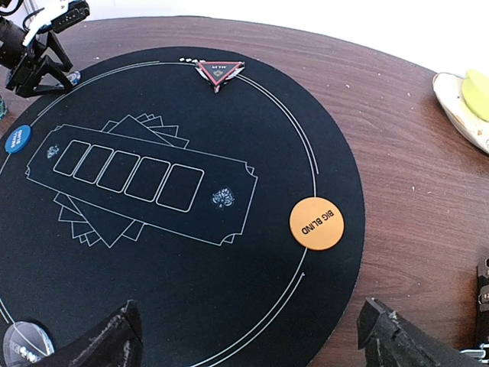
left or right the orange disc at x=316, y=219: right
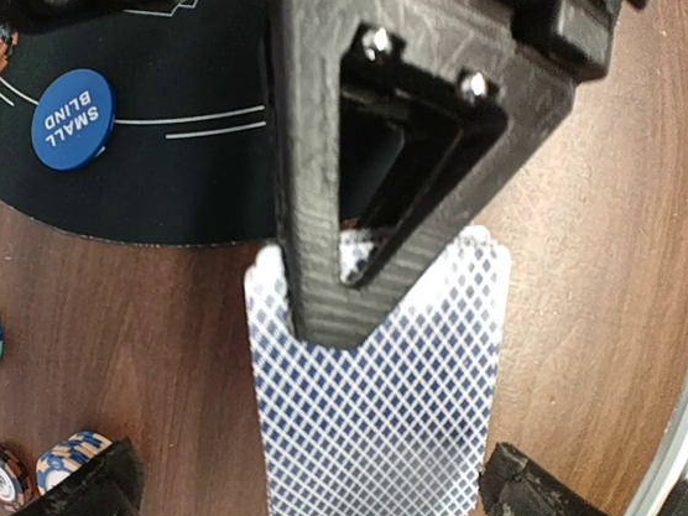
left or right the blue button at x=74, y=115: left
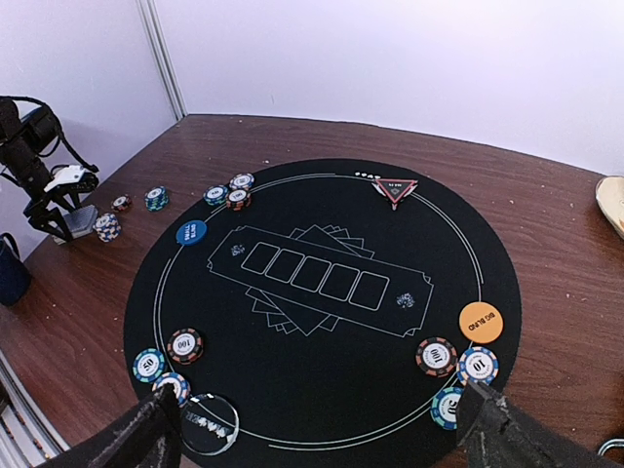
left or right the orange button at x=480, y=317: right
